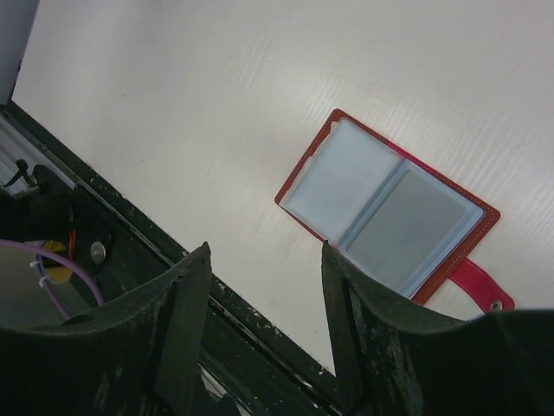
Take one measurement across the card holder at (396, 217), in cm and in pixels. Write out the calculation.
True size ≈ 15.7 cm
Edge pixels: (302, 158), (461, 261)
Apparent size = √((461 − 302)² + (261 − 158)²) = 189 px
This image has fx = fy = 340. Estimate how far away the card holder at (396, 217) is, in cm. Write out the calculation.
Depth = focal length × true size / apparent size = 340 × 15.7 / 189 = 28.2 cm
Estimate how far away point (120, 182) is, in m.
0.430
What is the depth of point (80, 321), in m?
0.073
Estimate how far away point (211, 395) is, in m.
0.364
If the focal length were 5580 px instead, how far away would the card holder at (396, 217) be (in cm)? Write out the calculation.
Depth = focal length × true size / apparent size = 5580 × 15.7 / 189 = 463.5 cm
